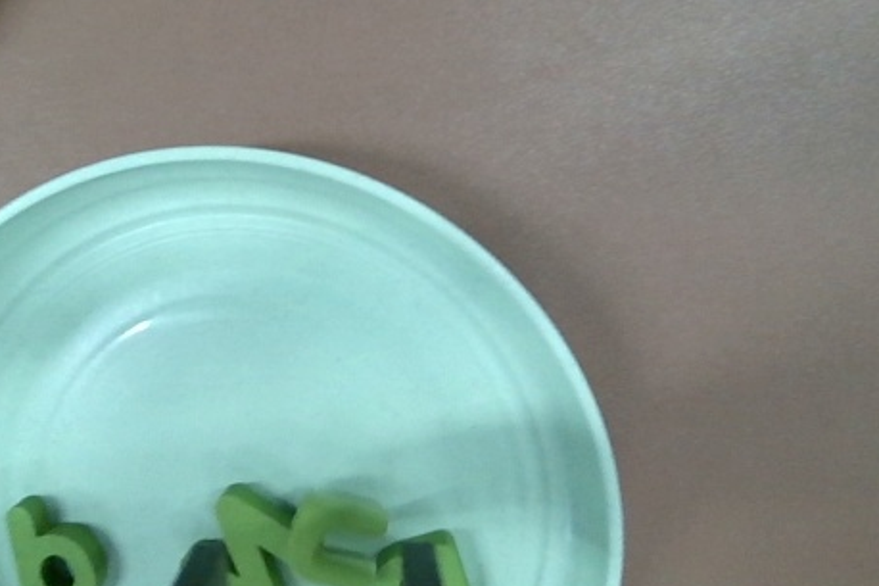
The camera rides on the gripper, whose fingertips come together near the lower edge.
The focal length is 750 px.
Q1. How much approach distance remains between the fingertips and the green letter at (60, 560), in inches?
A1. 1.9 inches

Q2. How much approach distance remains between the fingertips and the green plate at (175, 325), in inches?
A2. 1.7 inches

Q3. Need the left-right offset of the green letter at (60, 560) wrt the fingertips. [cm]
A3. left: 7.6 centimeters

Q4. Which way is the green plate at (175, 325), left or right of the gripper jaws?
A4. left

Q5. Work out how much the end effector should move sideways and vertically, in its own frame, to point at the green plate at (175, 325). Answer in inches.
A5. left: 1.5 inches, up: 2.0 inches

